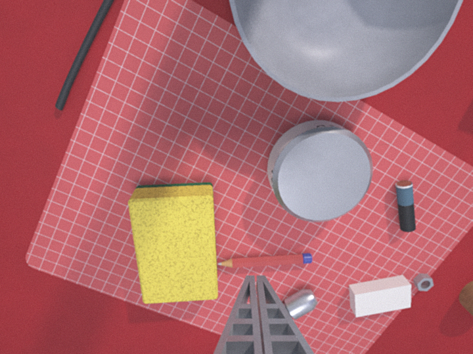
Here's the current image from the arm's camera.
**In gripper-forward terms, how far away is the battery from the tips?**
Close to 14.7 cm.

**what in-plane offset gets the end effector aligned with the nut in the wrist cam view**
19.4 cm to the right and 13.3 cm down should do it.

**which way to nudge the arm for the block at <380, 295>, left or right**
right

**How far the fingers are from the can at <319, 170>?**
13.5 cm, roughly.

**Give the straight-line distance between the pencil and the tool tip.**
Approximately 17.1 cm.

**Where is the sponge at <175, 241> left-right relative to the gripper fingers, and how far?**
It's 6.2 cm to the left.

**Is the plug to the gripper's left or to its right?**
The answer is right.

